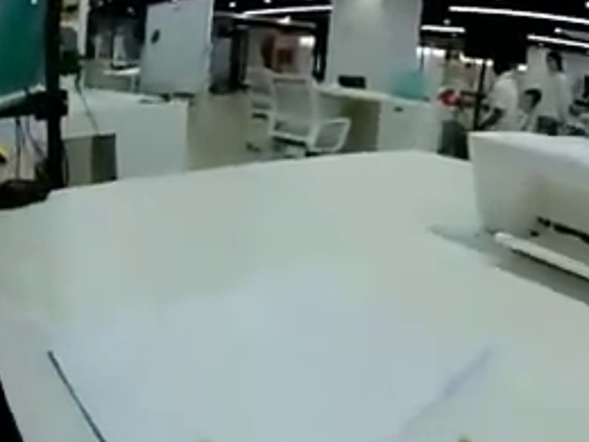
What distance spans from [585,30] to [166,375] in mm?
6127

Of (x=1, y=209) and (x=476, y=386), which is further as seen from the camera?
(x=1, y=209)

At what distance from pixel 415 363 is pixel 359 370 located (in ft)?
0.156

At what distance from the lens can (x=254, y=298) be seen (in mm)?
441

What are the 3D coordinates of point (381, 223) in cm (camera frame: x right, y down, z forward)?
(12.5, 0.3, 68.0)

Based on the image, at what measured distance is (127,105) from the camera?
2.130 metres

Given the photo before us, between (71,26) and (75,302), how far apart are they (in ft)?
11.294

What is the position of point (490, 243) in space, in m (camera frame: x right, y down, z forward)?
(0.274, 0.031, 0.629)

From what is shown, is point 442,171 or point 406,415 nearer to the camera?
point 406,415

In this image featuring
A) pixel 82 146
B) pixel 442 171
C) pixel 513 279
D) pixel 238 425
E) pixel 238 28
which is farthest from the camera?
pixel 238 28

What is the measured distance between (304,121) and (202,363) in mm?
3435

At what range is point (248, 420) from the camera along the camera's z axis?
28.1 cm

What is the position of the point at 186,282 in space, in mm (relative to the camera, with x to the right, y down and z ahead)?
(-107, 60, 461)

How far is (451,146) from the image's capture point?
169.84 inches

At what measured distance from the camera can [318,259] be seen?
21.18 inches

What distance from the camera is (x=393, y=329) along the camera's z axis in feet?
1.312

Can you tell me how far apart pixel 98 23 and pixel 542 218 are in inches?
225.35

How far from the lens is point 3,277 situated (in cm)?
43.1

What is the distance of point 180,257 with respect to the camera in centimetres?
51.8

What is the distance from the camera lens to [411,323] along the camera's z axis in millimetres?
412

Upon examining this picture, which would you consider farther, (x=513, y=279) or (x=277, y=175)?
(x=277, y=175)

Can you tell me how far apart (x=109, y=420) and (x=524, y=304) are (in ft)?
1.324

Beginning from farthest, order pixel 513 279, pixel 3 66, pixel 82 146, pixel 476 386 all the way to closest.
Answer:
pixel 82 146, pixel 3 66, pixel 513 279, pixel 476 386
